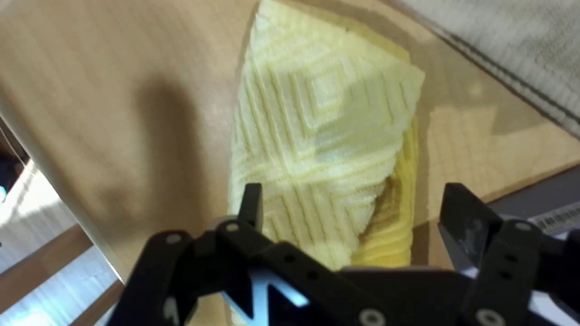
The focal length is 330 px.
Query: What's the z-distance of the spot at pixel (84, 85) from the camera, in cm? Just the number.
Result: 25.9
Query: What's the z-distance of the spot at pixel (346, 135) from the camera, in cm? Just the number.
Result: 19.0
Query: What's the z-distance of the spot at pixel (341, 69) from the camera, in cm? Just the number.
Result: 18.6
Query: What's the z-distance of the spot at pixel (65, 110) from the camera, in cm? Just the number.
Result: 27.1
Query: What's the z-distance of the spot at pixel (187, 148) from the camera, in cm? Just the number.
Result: 26.5
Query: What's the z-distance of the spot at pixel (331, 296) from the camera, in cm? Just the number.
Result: 7.5
